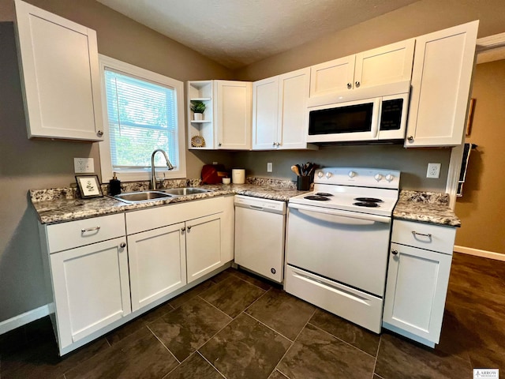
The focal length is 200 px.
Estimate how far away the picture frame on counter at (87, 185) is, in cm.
162.3
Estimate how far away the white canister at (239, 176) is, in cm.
272.1
